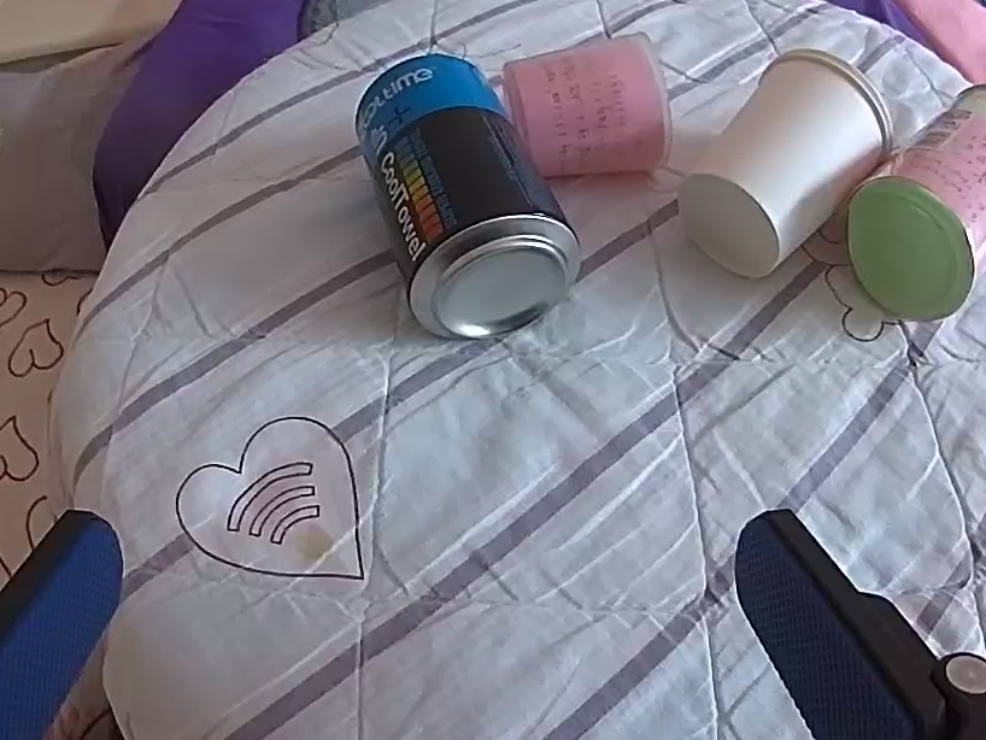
the blue-and-black can breadth	59 mm
greater camera distance (the pink cup at column 591, row 110, the green-lidded jar)	the pink cup
the white paper cup at column 811, row 131 → the pink cup at column 591, row 110 length	97 mm
